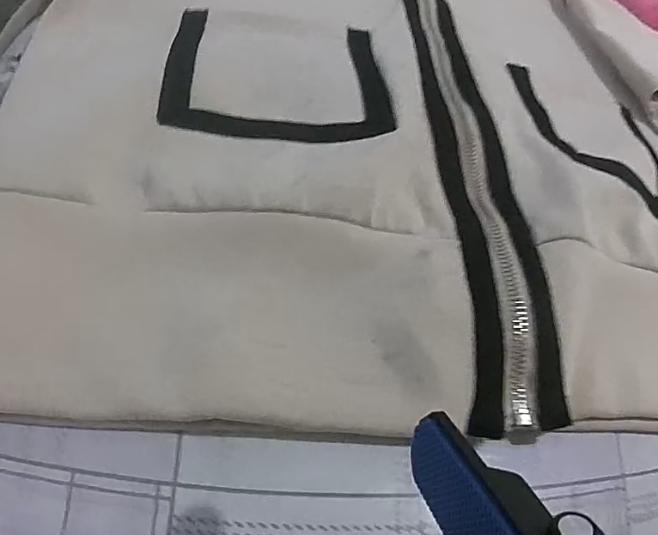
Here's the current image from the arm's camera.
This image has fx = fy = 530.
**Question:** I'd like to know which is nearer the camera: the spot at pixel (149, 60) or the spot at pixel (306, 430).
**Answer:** The spot at pixel (306, 430)

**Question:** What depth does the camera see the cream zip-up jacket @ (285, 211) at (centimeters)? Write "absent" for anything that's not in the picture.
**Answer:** 23.3 cm

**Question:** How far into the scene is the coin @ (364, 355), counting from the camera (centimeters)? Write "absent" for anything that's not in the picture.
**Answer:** absent

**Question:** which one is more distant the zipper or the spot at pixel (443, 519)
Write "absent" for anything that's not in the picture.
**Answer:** The zipper

